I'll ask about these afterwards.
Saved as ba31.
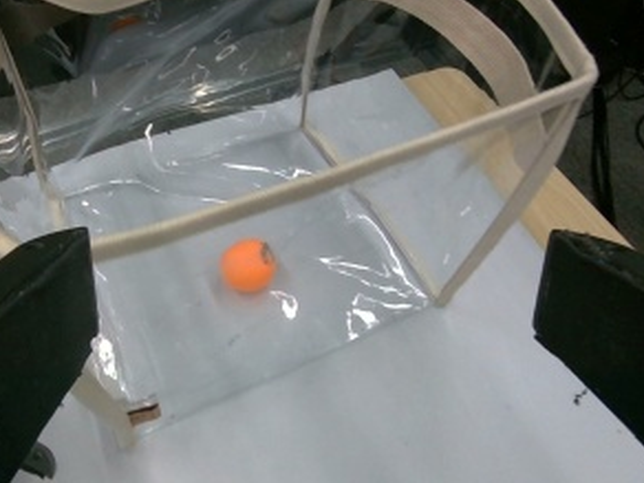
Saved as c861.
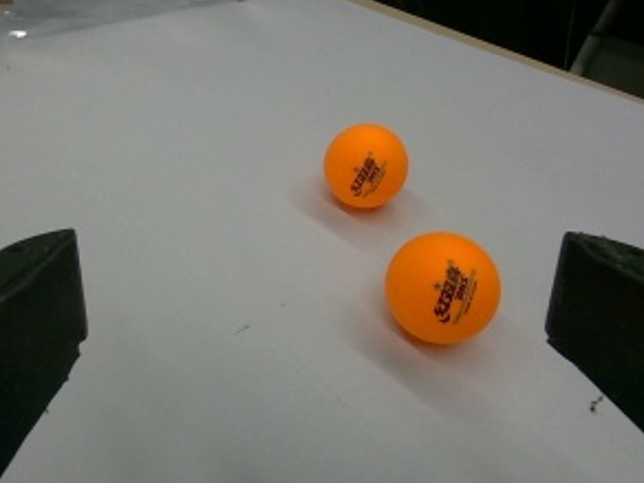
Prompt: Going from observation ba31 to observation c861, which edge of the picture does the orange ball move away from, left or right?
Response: Left.

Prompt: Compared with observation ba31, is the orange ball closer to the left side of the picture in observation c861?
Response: No.

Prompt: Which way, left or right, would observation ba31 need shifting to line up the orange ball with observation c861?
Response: Right.

